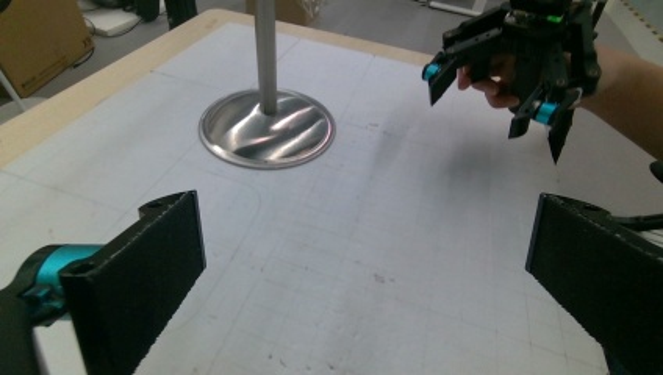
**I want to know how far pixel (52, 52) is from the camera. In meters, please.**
1.447 meters

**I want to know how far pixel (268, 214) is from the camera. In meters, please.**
0.293 meters

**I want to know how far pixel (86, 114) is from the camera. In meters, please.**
0.362 meters

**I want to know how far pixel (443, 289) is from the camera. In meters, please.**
0.259 meters

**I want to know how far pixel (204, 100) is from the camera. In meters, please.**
0.402 meters

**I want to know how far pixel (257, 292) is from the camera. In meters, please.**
0.243 meters

